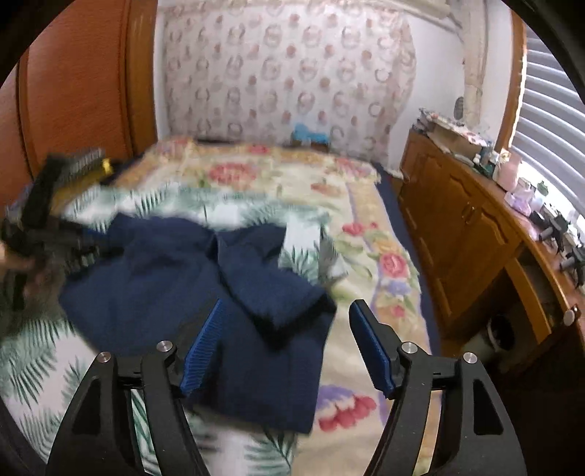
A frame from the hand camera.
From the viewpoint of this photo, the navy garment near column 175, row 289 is 16.8 cm away.
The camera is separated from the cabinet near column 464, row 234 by 90.4 cm.
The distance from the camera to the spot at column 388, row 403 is 34.4 cm.
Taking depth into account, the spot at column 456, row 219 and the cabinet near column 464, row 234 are 12.1 cm apart.
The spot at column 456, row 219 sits 98.8 cm from the camera.
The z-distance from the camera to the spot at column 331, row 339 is 45.5 cm.
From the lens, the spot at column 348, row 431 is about 30.2 cm away.
